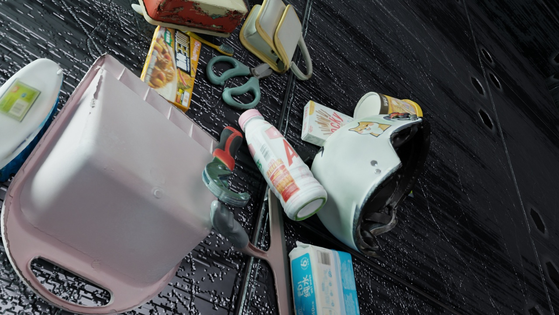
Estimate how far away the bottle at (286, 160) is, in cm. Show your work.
Endpoints: (241, 113), (314, 214)
True size ~ 19.5 cm
Size in pixels = sqrt((314 - 241)**2 + (214 - 113)**2) = 125 px
Focal length ~ 400 px
Depth = focal length * true size / size in pixels = 400 * 19.5 / 125 = 62.4 cm
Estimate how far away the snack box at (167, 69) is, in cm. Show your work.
Endpoints: (181, 31), (163, 97)
True size ~ 10.7 cm
Size in pixels = sqrt((181 - 163)**2 + (97 - 31)**2) = 68 px
Depth = focal length * true size / size in pixels = 400 * 10.7 / 68 = 62.9 cm
